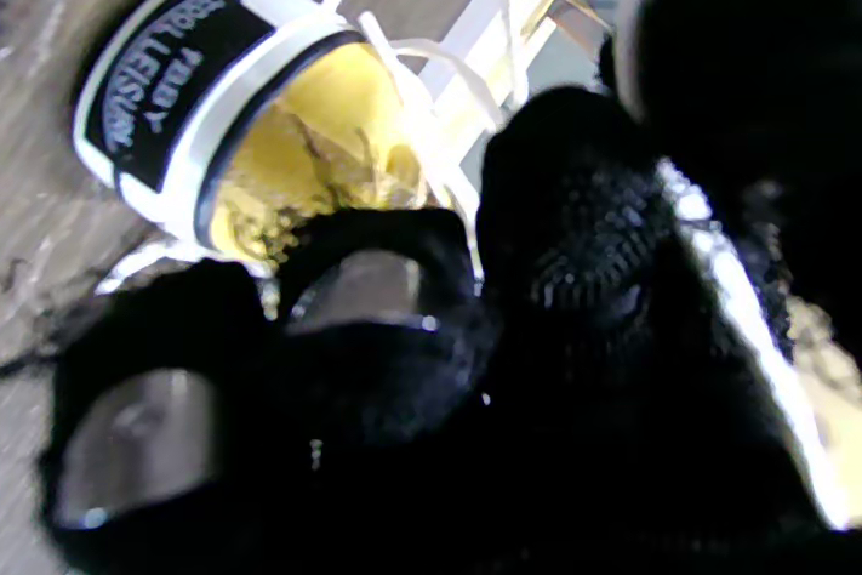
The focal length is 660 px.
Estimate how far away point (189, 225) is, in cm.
14.5
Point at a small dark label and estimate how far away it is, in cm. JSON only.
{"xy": [201, 28], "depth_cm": 13.4}
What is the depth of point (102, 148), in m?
0.14
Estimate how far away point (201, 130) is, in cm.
13.3
